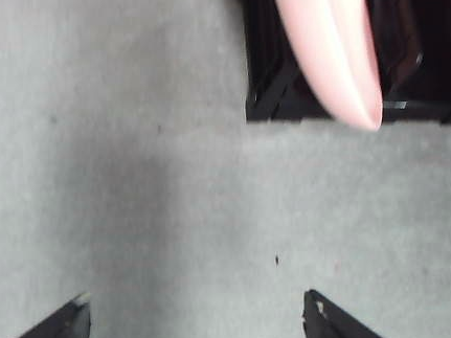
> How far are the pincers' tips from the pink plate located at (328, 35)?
16.6 centimeters away.
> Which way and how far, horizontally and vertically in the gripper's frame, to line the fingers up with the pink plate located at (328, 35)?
Move the gripper 6.3 centimeters right and 6.2 centimeters up.
